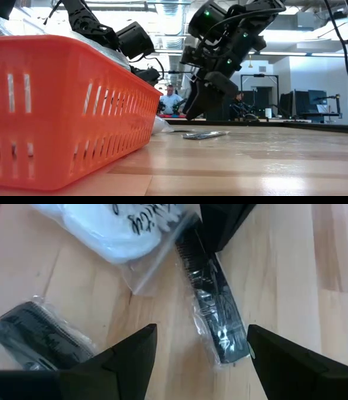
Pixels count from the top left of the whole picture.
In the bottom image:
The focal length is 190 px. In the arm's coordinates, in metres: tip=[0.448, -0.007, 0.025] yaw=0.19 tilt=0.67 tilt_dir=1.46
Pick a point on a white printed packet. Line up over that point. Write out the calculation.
White printed packet: at (131, 221)
Going straight down, the gripper lands at: (187, 337)
Gap right in the image ≈ -0.045 m
Gap up in the image ≈ 0.073 m
Image right, in the arm's axes = (cos(yaw), sin(yaw)) = (cos(0.19), sin(0.19)) = (0.982, 0.189)
Image up, in the arm's axes = (-sin(yaw), cos(yaw)) = (-0.189, 0.982)
Move = gap right * image right + gap up * image up = -0.045 * (0.982, 0.189) + 0.073 * (-0.189, 0.982) = (-0.058, 0.063) m
Goal = tip + move = (0.448, -0.007) + (-0.058, 0.063) = (0.390, 0.056) m
Length of the move = sqrt((-0.058)^2 + 0.063^2) = 0.086 m
Lined up to begin with (within 0.02 m)? 0.086 >= 0.02, so no
